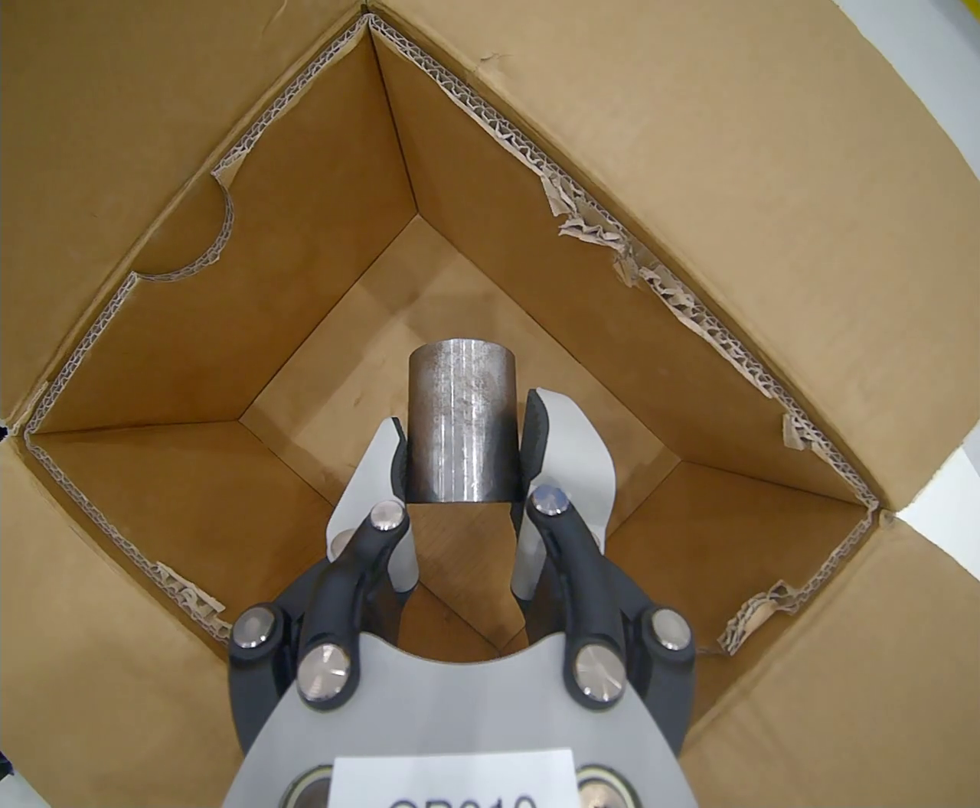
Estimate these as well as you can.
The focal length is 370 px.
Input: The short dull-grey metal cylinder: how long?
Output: 0.048 metres
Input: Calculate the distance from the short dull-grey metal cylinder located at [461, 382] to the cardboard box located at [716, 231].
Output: 0.120 metres
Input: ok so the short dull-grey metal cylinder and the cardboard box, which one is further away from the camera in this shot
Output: the cardboard box
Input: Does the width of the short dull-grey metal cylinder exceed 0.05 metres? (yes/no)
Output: no
